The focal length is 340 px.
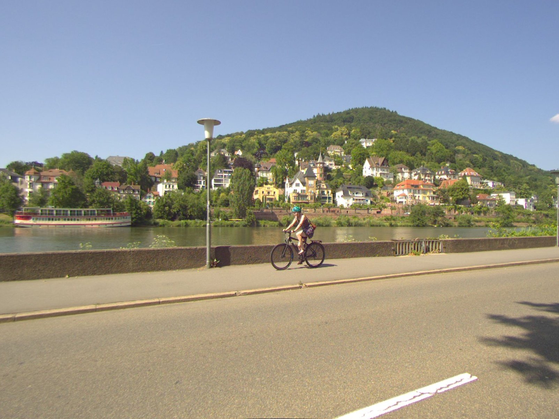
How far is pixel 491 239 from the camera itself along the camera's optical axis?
16810 mm

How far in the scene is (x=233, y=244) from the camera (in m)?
10.1

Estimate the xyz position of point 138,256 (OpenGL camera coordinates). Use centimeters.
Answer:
(-359, -114, -879)

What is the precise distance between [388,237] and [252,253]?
606cm

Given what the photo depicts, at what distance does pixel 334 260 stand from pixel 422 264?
8.73 feet

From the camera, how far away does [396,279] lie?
845 centimetres

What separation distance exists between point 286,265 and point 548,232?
19.2 m

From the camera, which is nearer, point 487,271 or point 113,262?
point 113,262

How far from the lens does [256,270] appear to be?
9088mm

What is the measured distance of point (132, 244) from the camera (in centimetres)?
974

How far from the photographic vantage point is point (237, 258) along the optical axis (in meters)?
10.1

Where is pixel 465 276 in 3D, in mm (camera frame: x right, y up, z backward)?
(4811, -1670, -8878)

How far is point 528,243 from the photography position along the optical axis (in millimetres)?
18578

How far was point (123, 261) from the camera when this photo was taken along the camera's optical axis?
28.2 feet

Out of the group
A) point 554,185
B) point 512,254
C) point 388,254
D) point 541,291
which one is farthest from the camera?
point 554,185

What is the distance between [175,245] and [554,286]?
912 centimetres

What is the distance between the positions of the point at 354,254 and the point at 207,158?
6.22 meters

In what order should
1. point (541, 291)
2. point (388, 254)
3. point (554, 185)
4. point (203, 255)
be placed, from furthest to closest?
point (554, 185) > point (388, 254) > point (203, 255) > point (541, 291)

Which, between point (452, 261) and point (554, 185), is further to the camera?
point (554, 185)

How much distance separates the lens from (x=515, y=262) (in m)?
12.2

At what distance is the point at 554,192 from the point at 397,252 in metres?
13.2

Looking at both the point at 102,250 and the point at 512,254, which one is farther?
the point at 512,254

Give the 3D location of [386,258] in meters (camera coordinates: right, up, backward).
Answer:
(3.58, -1.60, -11.52)
